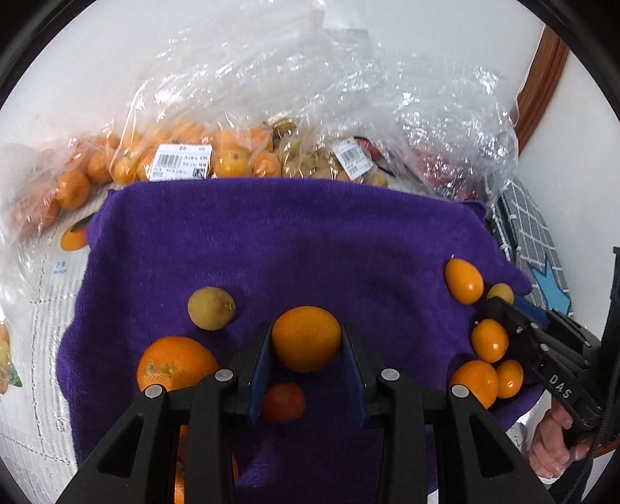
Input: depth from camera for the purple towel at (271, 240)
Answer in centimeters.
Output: approx. 16.5cm
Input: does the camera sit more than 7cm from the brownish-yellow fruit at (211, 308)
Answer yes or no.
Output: yes
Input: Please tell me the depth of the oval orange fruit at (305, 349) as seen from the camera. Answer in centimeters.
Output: approx. 10.1cm
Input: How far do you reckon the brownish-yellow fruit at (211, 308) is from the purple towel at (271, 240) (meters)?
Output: approx. 0.070m
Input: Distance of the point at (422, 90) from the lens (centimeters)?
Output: approx. 18.0cm
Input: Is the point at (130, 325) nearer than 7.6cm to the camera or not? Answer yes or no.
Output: no
